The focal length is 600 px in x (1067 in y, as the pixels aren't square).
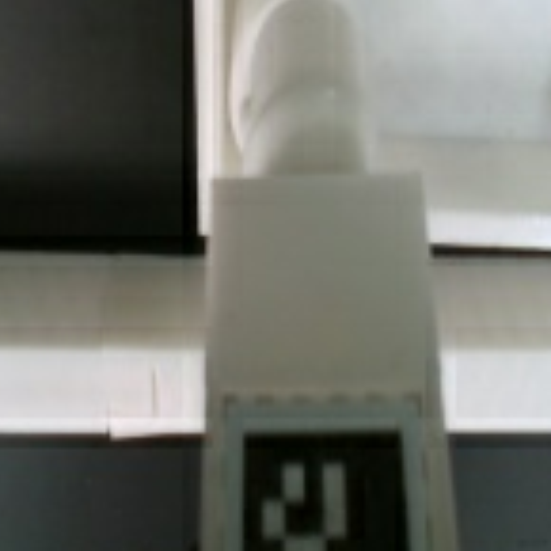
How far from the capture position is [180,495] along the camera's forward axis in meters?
0.25

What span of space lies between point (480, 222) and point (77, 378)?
128 mm

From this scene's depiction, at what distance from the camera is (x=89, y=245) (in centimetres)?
21.2

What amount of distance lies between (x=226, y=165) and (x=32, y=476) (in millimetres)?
133

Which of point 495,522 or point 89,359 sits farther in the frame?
point 495,522

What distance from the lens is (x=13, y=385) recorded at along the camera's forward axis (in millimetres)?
193

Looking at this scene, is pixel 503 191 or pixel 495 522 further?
pixel 495 522

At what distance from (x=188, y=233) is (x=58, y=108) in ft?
0.16

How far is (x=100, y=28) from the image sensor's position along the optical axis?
0.612 feet

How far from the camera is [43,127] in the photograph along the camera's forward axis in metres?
0.20

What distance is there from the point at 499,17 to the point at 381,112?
39mm

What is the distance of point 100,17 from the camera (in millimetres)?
185

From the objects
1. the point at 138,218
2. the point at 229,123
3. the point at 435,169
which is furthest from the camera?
the point at 138,218

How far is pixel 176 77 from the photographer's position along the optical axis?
0.631ft

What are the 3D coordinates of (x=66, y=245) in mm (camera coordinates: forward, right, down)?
(212, -74, -6)

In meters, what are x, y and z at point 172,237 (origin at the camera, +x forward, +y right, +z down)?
(0.212, -0.036, -0.008)

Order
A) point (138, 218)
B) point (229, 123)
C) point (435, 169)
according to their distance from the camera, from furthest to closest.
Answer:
point (138, 218) → point (435, 169) → point (229, 123)

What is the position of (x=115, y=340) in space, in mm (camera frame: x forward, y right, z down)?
(193, -51, 12)

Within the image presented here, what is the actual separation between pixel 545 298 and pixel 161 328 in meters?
0.13

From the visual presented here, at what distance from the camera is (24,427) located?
0.20 meters

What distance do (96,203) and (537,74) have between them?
0.483 ft

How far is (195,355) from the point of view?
0.632ft
